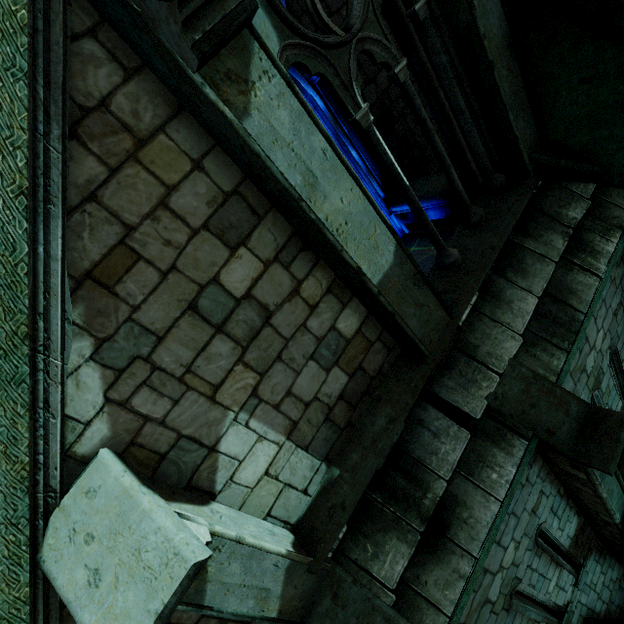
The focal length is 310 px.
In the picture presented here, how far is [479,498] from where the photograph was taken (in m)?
3.50

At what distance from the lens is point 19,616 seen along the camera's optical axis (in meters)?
2.11

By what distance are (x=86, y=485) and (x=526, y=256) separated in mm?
5517

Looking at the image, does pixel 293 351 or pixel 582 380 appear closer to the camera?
pixel 293 351

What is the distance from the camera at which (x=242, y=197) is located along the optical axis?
9.05 ft

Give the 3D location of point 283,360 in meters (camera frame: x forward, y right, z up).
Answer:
(3.20, -0.29, -0.49)

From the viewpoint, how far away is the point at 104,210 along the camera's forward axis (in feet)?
7.38

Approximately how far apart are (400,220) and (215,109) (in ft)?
19.1

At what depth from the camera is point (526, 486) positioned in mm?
4375

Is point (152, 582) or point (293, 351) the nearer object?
point (152, 582)

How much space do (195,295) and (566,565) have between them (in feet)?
27.2

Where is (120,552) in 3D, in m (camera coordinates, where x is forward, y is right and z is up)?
(2.09, -1.28, -1.61)

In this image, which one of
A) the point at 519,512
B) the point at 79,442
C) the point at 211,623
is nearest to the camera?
the point at 79,442

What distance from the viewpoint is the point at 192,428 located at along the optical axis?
9.14 ft

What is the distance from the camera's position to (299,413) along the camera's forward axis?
11.1 feet

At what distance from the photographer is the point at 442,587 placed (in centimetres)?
327

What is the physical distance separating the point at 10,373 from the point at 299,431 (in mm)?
2458

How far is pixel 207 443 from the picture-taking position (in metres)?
2.87

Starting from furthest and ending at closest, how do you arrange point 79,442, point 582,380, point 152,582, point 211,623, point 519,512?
point 582,380
point 519,512
point 211,623
point 79,442
point 152,582

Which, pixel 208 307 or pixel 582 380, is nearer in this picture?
pixel 208 307

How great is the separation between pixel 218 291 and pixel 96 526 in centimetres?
191

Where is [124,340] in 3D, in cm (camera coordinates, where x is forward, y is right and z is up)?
(242, -146, -22)

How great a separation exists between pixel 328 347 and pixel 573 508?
19.4 ft
